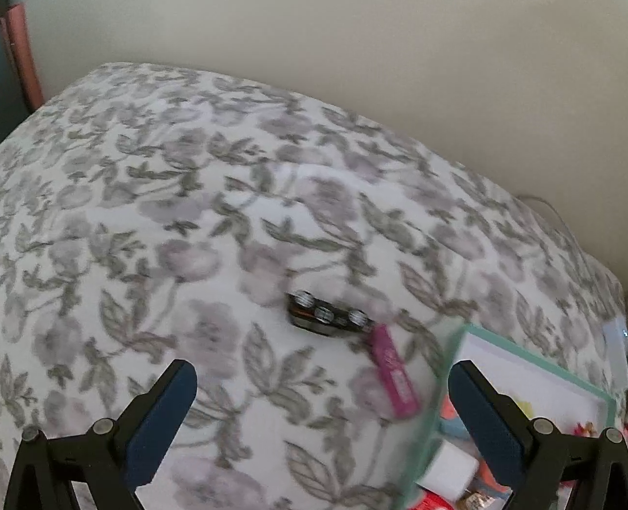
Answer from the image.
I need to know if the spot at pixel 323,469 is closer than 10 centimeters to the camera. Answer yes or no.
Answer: no
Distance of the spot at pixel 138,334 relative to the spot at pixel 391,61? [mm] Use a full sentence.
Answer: The vector from the spot at pixel 391,61 to the spot at pixel 138,334 has a length of 458 millimeters.
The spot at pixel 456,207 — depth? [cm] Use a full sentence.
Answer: From the lens, the spot at pixel 456,207 is about 34.5 centimeters away.
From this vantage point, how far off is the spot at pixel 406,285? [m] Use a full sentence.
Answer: Relative to the camera, the spot at pixel 406,285 sits at a depth of 0.278 meters.
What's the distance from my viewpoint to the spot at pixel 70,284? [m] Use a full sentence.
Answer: Looking through the camera, the spot at pixel 70,284 is about 0.230 meters away.
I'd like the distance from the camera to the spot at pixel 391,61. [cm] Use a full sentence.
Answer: From the viewpoint of this photo, the spot at pixel 391,61 is 36.0 centimeters away.
